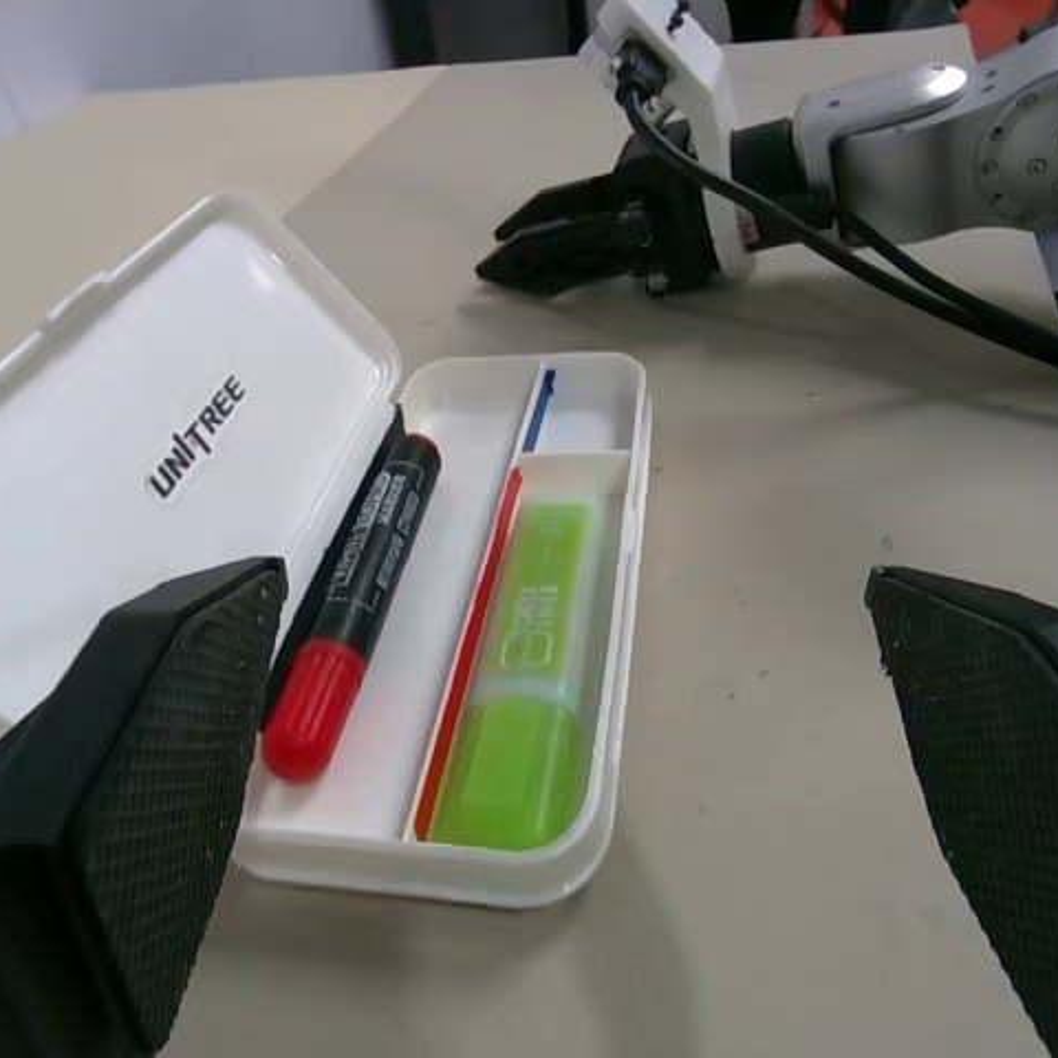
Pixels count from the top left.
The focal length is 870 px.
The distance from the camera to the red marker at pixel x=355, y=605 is 228 millimeters.
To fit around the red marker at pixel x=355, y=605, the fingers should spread 16 millimeters.
